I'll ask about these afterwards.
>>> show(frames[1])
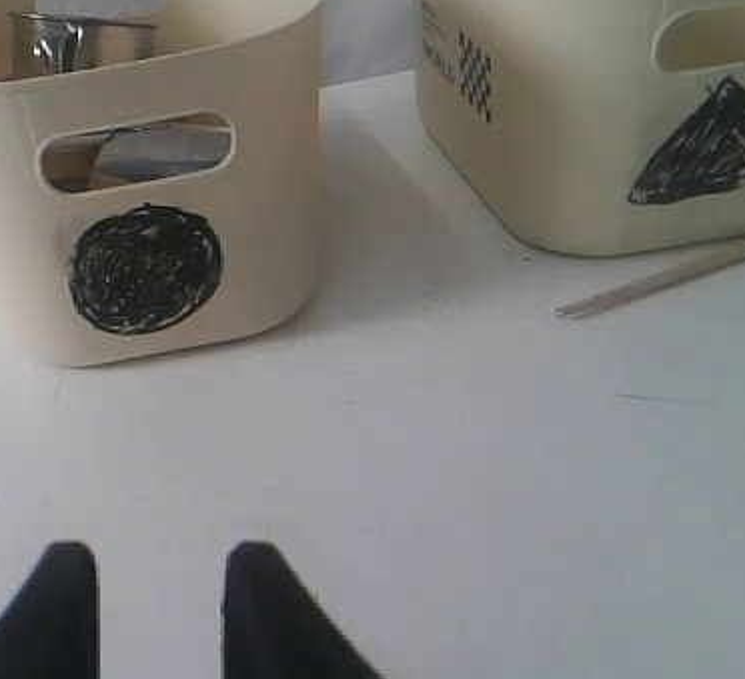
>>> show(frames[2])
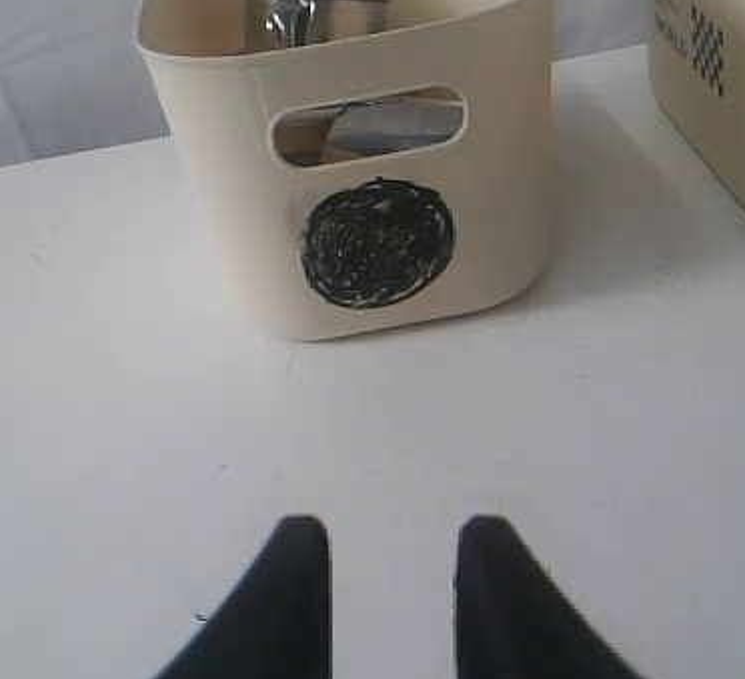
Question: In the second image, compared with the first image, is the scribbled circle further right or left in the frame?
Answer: Right

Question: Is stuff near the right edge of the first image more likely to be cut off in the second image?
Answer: Yes

